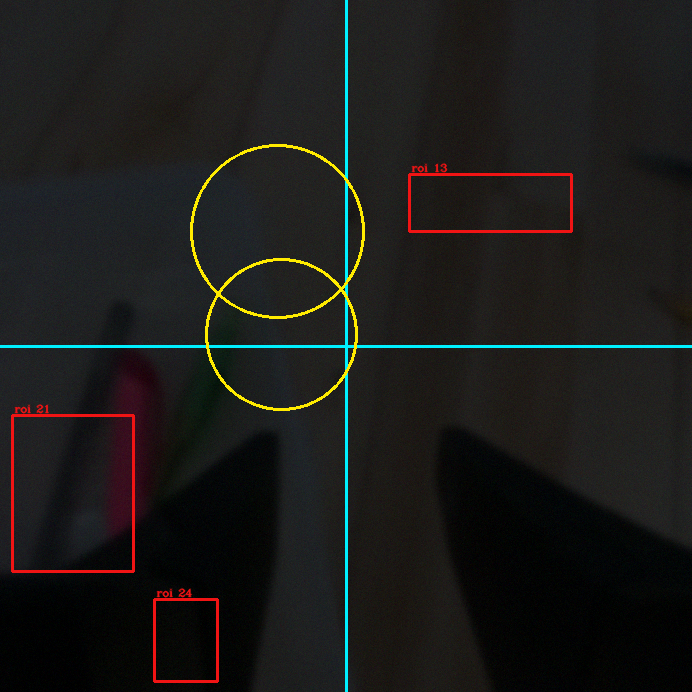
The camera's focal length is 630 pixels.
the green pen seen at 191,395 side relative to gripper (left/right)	left
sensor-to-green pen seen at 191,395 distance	22.2 centimetres
